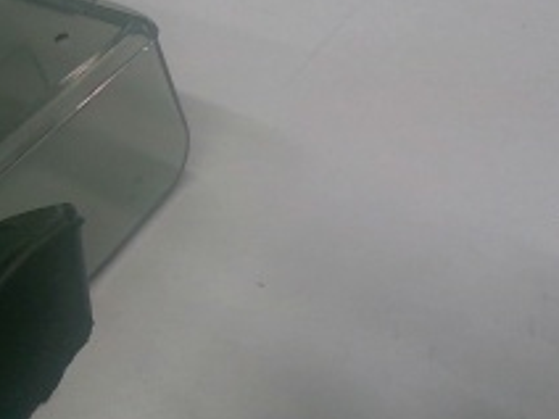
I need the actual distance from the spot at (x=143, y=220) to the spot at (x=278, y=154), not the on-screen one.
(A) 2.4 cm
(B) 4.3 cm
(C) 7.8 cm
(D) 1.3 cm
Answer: (B) 4.3 cm
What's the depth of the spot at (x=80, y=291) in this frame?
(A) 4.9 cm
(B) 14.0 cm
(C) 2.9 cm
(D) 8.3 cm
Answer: (D) 8.3 cm
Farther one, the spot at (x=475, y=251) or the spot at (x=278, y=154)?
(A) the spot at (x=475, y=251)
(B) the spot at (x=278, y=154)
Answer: (B) the spot at (x=278, y=154)
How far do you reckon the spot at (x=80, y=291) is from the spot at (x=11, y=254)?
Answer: 1.3 cm.
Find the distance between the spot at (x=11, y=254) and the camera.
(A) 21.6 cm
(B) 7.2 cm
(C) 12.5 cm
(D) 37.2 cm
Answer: (B) 7.2 cm
